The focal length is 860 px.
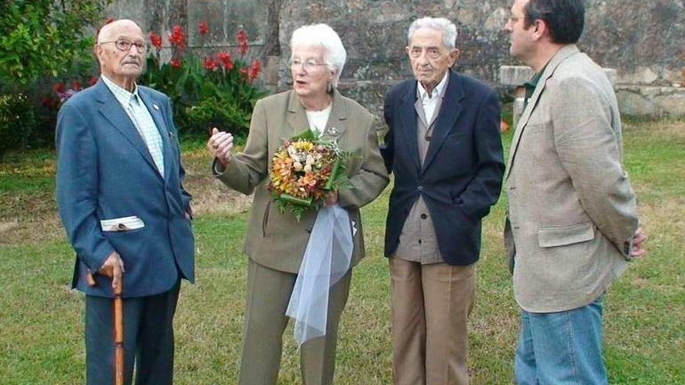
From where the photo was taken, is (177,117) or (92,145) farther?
(177,117)

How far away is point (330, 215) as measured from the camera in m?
4.02

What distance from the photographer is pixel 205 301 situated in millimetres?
6084

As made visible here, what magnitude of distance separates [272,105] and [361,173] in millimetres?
539

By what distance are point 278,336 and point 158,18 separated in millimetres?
10347

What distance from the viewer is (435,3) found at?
502 inches

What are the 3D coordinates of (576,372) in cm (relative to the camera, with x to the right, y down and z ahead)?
(87, 67, 320)

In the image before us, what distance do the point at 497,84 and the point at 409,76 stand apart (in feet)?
4.31

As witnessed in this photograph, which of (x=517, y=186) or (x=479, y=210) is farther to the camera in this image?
(x=479, y=210)

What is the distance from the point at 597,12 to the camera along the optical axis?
41.4 feet

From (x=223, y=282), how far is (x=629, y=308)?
9.53 ft

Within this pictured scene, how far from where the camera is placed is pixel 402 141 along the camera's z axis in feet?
14.0

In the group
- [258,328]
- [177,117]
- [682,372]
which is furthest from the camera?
[177,117]

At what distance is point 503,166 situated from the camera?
165 inches

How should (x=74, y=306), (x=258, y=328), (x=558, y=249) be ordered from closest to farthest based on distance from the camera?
1. (x=558, y=249)
2. (x=258, y=328)
3. (x=74, y=306)

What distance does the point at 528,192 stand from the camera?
326cm

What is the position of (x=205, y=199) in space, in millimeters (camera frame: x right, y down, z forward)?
(-1442, 75, 9129)

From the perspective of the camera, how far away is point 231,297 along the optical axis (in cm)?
615

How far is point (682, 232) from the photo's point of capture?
7.28m

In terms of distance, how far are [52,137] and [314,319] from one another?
9.63 metres

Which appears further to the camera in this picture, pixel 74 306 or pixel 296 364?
pixel 74 306

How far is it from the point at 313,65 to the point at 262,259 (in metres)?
0.93

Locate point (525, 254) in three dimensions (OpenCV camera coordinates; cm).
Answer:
(70, 24, 330)
